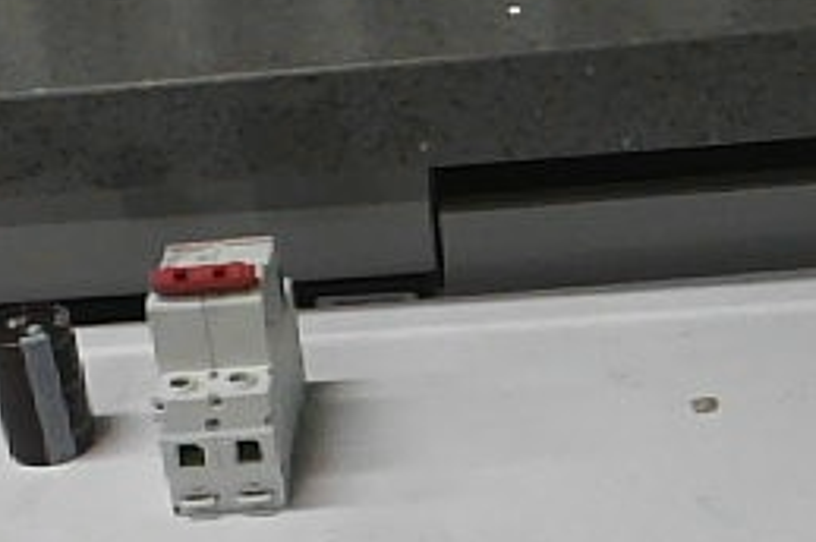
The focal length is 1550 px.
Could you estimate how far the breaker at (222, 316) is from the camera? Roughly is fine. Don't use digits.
Forty-five centimetres
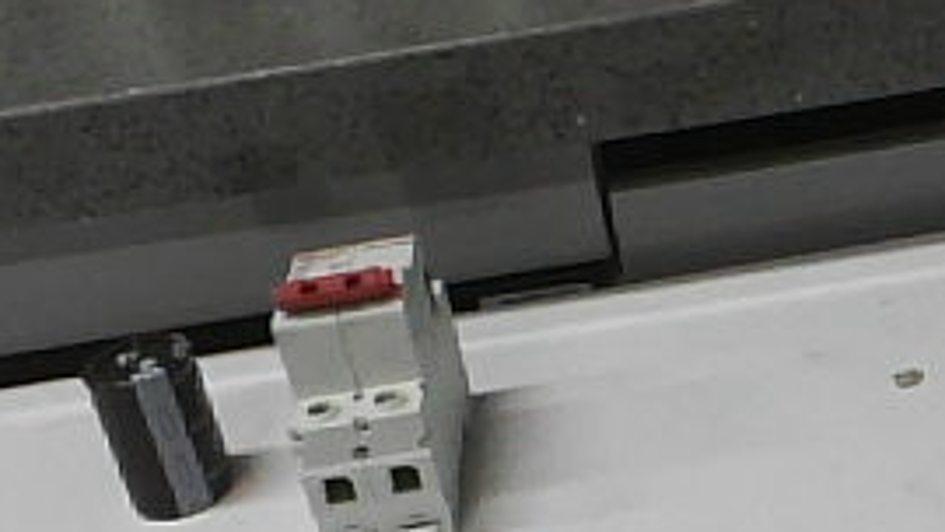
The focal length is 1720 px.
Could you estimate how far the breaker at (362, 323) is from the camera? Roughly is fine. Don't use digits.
Forty-five centimetres
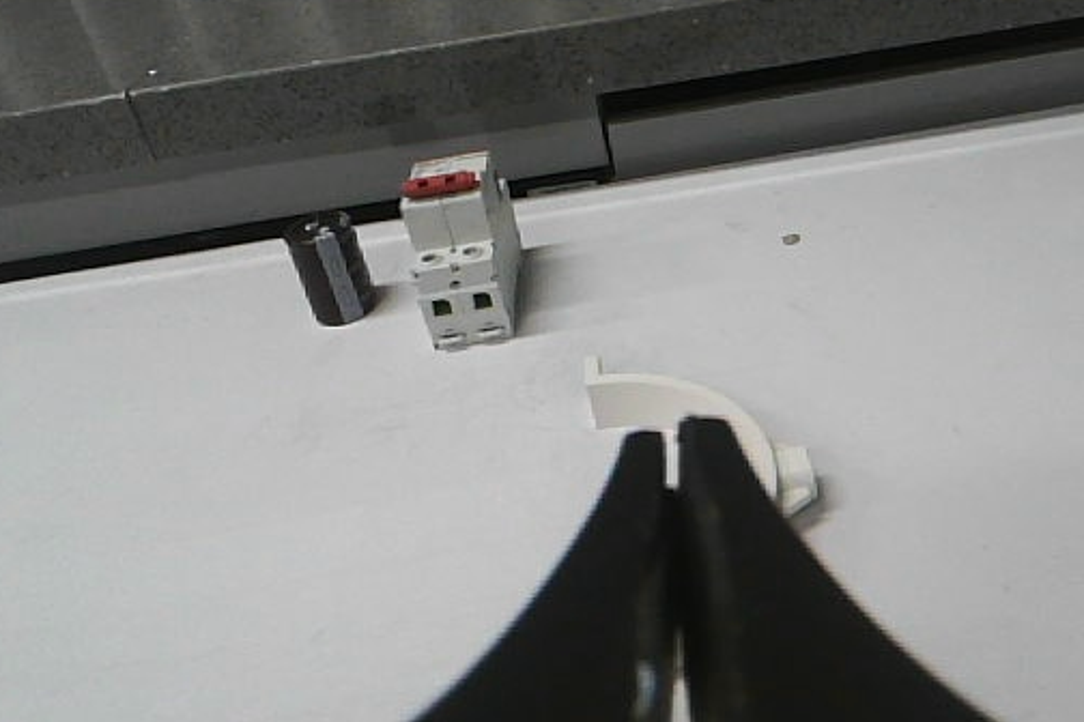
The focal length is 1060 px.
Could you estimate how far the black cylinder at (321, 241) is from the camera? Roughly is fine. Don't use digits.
Forty-seven centimetres
